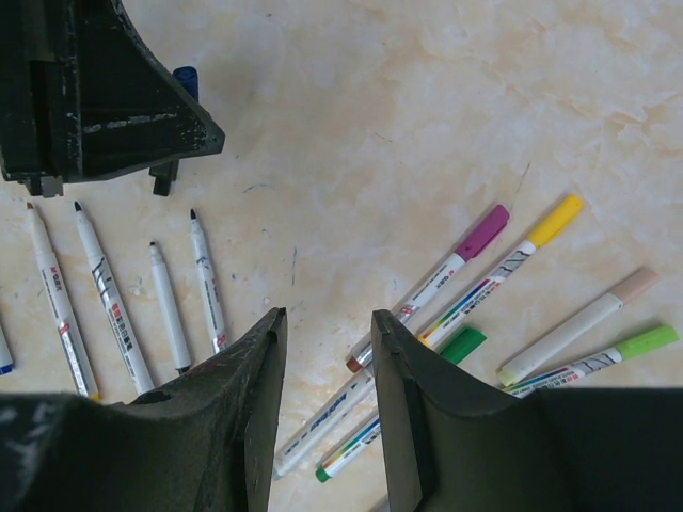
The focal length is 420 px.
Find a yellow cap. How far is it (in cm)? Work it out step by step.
Location: (560, 218)
Edges: (533, 243), (580, 198)
Apparent size = √((580 - 533)² + (243 - 198)²) = 65 px
Physical size ≈ 4.2 cm
Depth = focal length · physical size / apparent size = 420 · 4.2 / 65 = 27.1 cm
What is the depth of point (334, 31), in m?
0.264
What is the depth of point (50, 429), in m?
0.032
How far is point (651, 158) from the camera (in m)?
0.277
